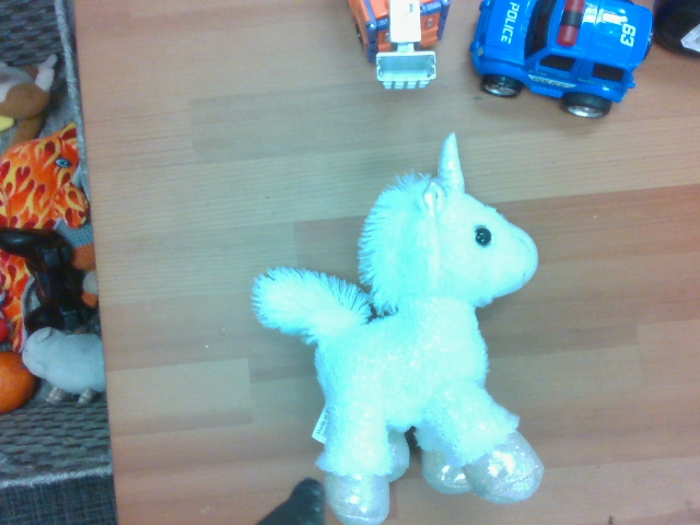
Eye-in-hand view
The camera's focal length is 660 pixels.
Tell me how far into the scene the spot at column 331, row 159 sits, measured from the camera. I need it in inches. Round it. 18 inches.
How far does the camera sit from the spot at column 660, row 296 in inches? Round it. 18 inches.
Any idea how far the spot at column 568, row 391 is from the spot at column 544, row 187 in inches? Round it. 5 inches.
